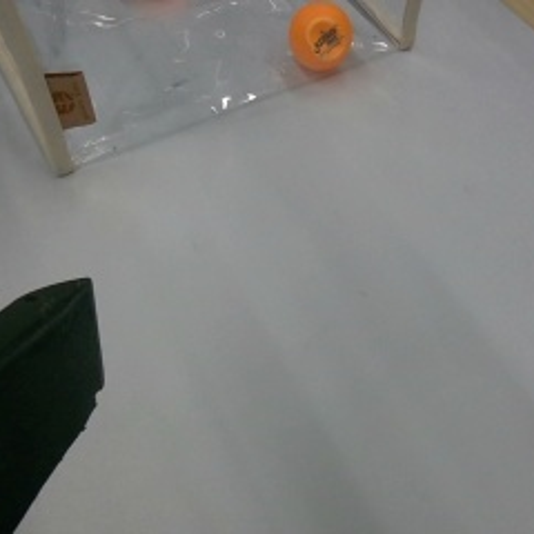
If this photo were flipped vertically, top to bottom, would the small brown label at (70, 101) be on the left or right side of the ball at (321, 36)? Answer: left
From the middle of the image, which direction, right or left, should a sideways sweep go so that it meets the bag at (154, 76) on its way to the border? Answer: left
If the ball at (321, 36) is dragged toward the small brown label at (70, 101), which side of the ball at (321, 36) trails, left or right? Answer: right
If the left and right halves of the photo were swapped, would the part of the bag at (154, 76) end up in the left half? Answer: no
